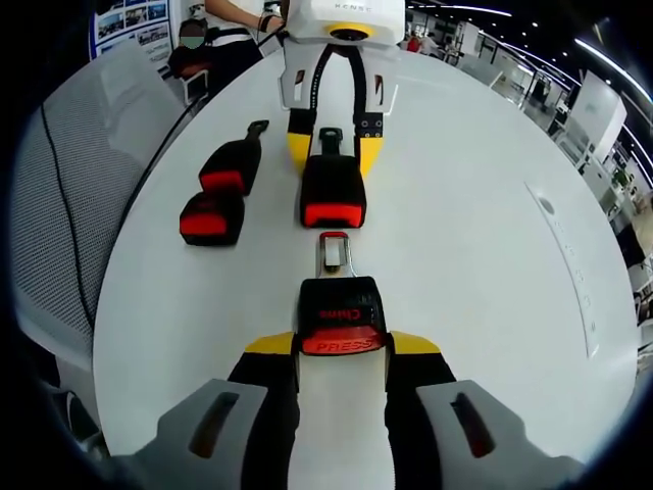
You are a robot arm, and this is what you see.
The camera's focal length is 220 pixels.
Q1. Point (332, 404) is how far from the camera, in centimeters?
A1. 10.7 centimeters

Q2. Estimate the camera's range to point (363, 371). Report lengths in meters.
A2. 0.120 meters

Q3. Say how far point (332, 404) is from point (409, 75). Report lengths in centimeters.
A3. 80.3 centimeters

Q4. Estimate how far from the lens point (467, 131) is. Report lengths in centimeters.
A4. 32.0 centimeters

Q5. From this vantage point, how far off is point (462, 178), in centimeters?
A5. 23.6 centimeters

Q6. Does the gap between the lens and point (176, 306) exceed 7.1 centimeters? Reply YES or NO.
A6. YES

